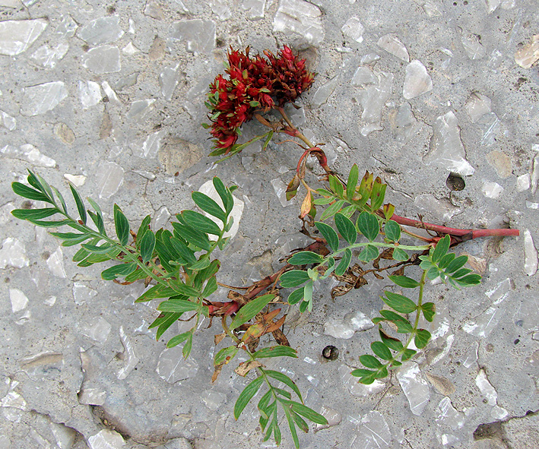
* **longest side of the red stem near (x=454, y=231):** 4.6 centimetres
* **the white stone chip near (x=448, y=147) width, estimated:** 1.5 centimetres
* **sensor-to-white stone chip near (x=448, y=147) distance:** 21.4 centimetres
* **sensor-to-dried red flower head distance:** 19.2 centimetres
